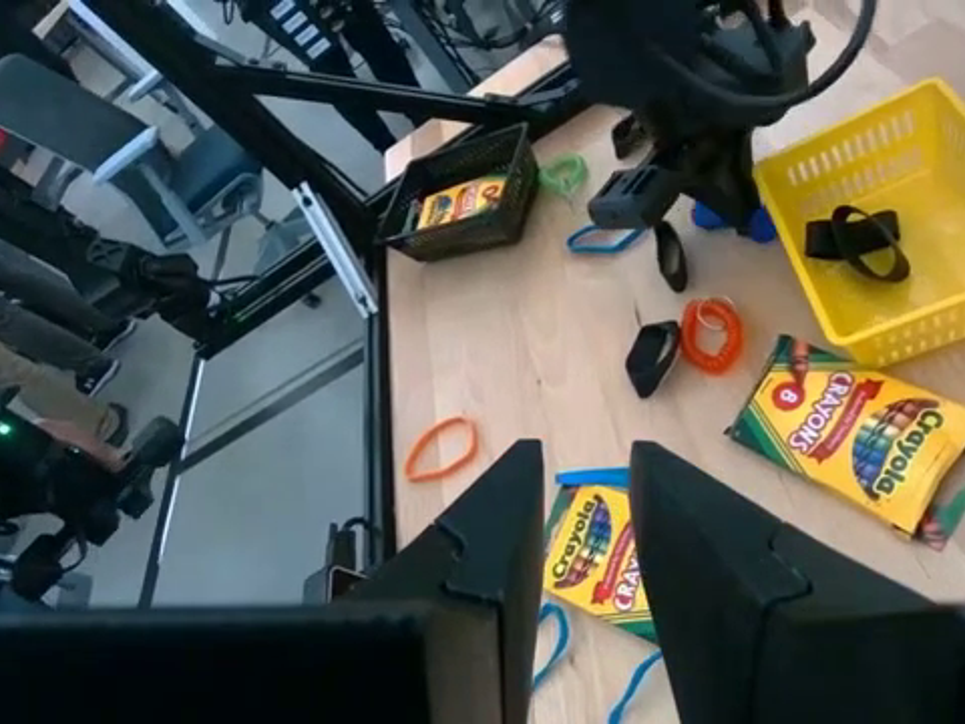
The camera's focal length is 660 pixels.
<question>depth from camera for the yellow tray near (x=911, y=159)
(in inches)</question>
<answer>16.0 inches</answer>
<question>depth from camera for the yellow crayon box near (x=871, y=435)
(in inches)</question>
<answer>13.0 inches</answer>
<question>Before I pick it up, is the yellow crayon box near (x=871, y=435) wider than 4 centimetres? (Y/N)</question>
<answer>Y</answer>
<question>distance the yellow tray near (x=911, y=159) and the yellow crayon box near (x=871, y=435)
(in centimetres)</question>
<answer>19.1 centimetres</answer>
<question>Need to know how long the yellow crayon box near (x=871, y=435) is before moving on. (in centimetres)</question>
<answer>10.3 centimetres</answer>
